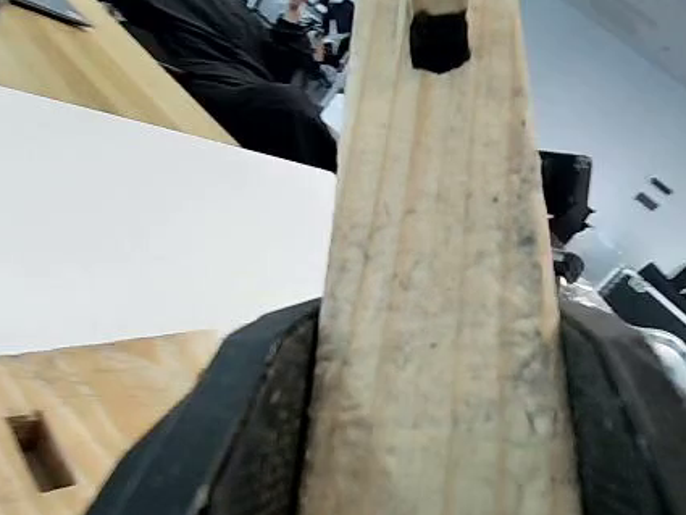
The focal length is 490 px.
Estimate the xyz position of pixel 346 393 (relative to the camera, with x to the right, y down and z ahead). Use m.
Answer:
(0.001, 0.022, 0.080)

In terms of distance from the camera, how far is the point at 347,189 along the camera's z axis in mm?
95

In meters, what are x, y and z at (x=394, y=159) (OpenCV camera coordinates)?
(0.010, -0.019, 0.094)

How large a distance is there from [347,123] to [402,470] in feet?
0.22

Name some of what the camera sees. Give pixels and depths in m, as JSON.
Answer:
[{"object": "leg", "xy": [444, 325], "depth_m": 0.081}]

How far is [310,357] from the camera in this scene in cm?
8.4

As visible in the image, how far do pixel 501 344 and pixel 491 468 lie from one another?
1.9 centimetres

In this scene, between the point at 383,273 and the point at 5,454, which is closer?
the point at 383,273

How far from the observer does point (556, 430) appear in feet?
0.23

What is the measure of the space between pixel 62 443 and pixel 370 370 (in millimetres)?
180

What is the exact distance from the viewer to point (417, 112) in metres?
0.10

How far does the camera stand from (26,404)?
8.47 inches

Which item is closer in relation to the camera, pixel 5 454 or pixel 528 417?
pixel 528 417

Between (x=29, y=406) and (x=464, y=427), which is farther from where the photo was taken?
(x=29, y=406)

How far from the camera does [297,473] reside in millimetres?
76

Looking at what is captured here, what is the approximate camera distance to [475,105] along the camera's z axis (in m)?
0.09

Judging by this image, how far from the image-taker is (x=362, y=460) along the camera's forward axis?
0.248 ft

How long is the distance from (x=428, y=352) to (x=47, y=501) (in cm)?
18.1
